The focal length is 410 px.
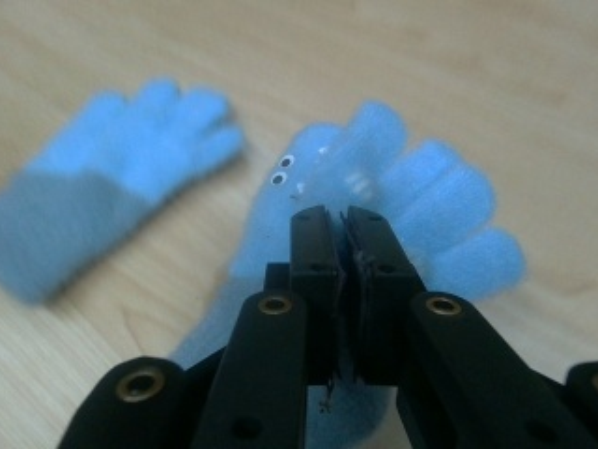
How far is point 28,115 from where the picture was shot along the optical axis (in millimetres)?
214

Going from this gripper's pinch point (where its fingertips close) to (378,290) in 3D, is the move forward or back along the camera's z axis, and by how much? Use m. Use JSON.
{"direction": "back", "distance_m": 0.037}

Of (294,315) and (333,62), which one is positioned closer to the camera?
(294,315)

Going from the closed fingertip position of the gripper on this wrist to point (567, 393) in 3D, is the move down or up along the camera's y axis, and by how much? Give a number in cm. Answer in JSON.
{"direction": "down", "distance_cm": 1.8}

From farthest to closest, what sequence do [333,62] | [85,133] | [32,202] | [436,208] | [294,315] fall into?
[333,62], [85,133], [32,202], [436,208], [294,315]

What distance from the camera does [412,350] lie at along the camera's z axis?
71mm

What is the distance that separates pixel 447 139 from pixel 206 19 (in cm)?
16.2

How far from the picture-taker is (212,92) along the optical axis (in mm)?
206

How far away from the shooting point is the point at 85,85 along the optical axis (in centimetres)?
22.4

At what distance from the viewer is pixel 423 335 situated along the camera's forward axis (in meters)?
0.065

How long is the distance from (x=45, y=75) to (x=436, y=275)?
23.5cm

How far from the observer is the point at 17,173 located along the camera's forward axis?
197mm

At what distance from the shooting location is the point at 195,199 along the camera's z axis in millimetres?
191

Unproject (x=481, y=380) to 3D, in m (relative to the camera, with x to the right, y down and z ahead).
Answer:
(0.024, 0.021, 0.054)

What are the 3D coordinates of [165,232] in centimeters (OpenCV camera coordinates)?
(-6.0, 0.4, 18.3)

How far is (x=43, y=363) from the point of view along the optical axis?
0.516 feet

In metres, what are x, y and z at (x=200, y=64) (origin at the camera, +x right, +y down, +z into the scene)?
(-0.056, -0.092, 0.231)

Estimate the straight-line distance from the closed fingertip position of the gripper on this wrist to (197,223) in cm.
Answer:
9.1

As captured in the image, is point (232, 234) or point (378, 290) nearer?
point (378, 290)

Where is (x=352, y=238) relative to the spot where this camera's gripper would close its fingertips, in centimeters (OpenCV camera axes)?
(0.5, -0.3, -1.9)

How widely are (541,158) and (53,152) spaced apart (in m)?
0.238

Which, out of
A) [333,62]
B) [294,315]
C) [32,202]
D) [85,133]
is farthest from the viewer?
[333,62]

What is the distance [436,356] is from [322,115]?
17.3cm

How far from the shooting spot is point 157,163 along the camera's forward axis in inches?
7.26

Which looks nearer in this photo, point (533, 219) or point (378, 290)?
point (378, 290)

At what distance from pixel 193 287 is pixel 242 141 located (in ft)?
0.234

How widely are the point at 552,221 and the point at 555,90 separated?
0.279 ft
